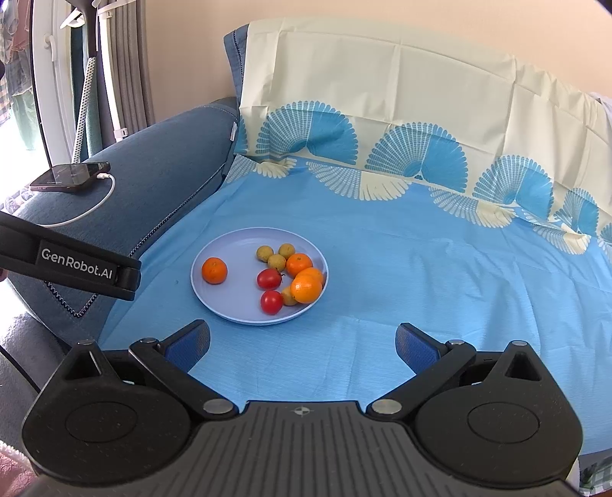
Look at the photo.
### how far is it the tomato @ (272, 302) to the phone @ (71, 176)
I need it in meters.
0.353 meters.

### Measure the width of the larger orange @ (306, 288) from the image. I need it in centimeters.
3.7 centimeters.

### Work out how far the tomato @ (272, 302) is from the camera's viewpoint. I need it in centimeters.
35.4 centimeters.

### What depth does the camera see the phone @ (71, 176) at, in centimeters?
30.7 centimeters.

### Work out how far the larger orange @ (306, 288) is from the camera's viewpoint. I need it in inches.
13.7 inches.

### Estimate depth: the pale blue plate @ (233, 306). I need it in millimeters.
368 millimeters.

